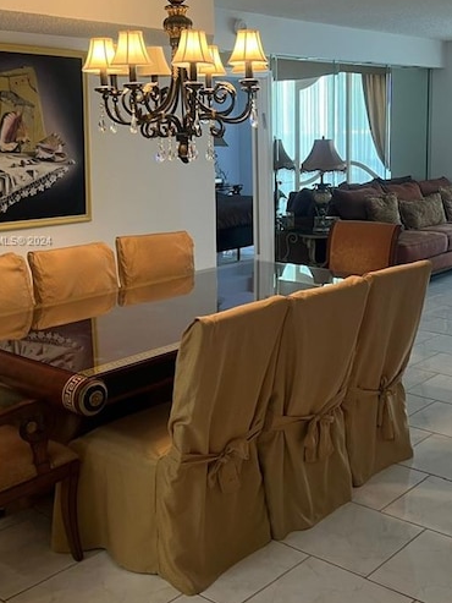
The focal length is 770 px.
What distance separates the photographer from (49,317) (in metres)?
3.45

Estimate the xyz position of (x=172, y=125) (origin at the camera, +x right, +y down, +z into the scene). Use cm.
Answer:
(-24, -81, 348)

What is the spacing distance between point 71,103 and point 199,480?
2921 mm

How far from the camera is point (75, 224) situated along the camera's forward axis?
16.3ft

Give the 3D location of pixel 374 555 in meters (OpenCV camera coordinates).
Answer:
(0.55, 0.94, 2.89)

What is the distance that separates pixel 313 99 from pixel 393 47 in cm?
152

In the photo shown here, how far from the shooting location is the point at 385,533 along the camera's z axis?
3028mm

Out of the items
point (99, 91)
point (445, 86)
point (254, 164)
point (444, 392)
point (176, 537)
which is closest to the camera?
point (176, 537)

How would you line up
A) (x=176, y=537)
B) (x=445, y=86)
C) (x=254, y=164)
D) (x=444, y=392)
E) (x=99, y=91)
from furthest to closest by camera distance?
(x=445, y=86), (x=254, y=164), (x=444, y=392), (x=99, y=91), (x=176, y=537)

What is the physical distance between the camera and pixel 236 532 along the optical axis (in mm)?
2870

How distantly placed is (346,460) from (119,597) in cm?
107

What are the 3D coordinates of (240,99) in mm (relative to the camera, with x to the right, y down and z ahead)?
(140, -2039, 7625)

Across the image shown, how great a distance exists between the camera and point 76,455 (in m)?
2.91

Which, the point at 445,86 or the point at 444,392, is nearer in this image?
the point at 444,392

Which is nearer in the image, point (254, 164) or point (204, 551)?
point (204, 551)

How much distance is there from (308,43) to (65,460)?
5.82m

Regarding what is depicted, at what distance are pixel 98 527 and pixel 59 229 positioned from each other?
7.88ft

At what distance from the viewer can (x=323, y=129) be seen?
7959 millimetres

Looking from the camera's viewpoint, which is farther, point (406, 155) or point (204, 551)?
point (406, 155)

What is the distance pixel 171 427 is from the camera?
2.62m

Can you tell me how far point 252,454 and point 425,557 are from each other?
2.44ft

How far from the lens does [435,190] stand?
28.5 ft

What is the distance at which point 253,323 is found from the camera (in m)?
2.57
